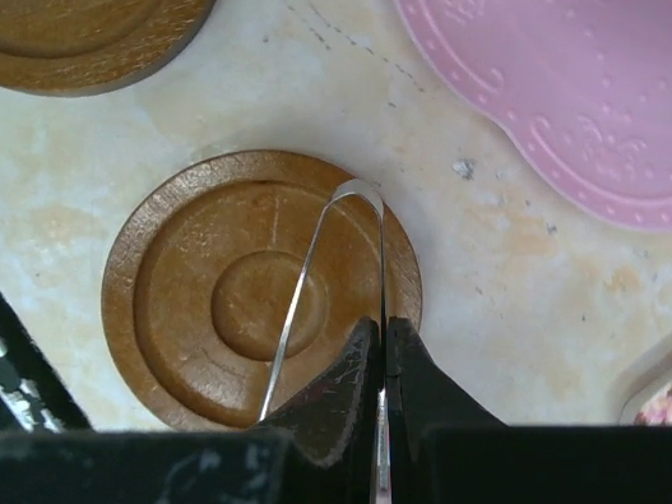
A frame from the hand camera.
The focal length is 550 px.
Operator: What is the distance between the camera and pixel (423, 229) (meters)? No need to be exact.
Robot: That's 0.21 m.
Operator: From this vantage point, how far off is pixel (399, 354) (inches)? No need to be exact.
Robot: It's roughly 4 in from the lens.
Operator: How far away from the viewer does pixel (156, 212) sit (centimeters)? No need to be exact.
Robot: That's 19 cm.
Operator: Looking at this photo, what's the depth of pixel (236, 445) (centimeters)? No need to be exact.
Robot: Approximately 3 cm.
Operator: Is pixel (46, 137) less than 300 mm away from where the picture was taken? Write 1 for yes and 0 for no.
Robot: 1
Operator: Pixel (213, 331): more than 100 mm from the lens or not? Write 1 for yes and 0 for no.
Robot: 1
